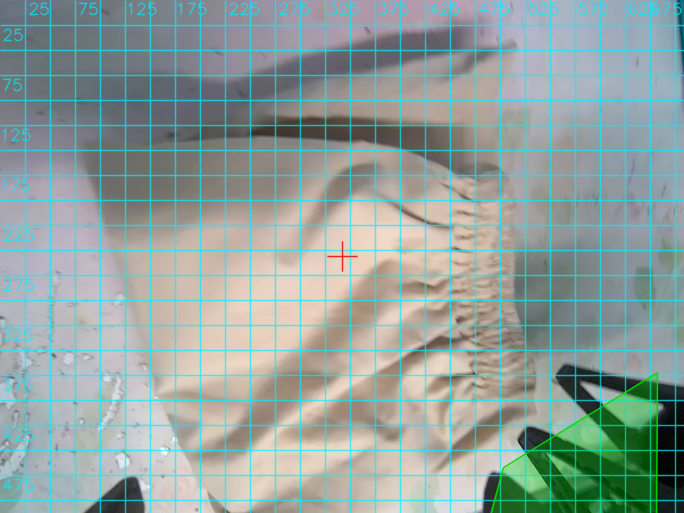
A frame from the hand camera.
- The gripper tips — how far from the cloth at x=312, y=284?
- roughly 12 cm
